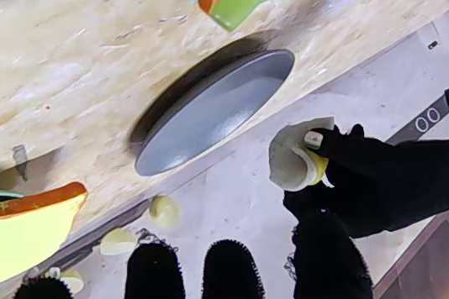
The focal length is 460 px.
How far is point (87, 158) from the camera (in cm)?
37.1
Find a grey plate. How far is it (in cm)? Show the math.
Position in the image: (229, 95)
Edges: (135, 166), (289, 51)
Size in the image = √((289 - 135)² + (166 - 51)²) = 192 px
Actual size ≈ 16.9 cm
Depth = focal length × actual size / size in the image = 460 × 16.9 / 192 = 40.5 cm
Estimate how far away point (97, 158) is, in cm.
38.5
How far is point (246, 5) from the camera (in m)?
0.168
